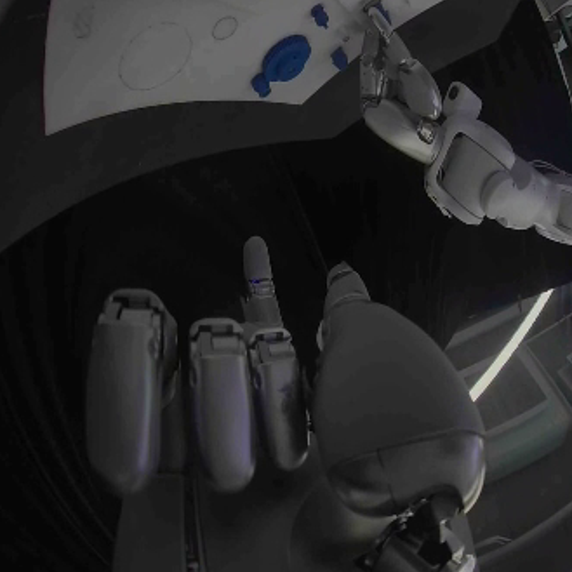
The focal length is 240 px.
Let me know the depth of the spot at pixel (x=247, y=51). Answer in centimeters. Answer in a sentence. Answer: I'd estimate 19.6 cm.
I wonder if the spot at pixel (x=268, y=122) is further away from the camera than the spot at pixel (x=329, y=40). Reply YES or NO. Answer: YES
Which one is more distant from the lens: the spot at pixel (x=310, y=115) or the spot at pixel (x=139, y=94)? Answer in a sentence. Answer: I think the spot at pixel (x=310, y=115).
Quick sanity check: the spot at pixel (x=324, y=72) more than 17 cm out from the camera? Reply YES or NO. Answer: YES
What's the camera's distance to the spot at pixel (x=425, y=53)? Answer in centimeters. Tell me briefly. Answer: Maybe 34.9 cm.
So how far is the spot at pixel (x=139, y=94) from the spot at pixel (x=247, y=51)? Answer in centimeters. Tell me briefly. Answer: Just about 11.1 cm.
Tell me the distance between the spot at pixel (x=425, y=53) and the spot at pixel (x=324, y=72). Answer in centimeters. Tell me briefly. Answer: approx 26.9 cm
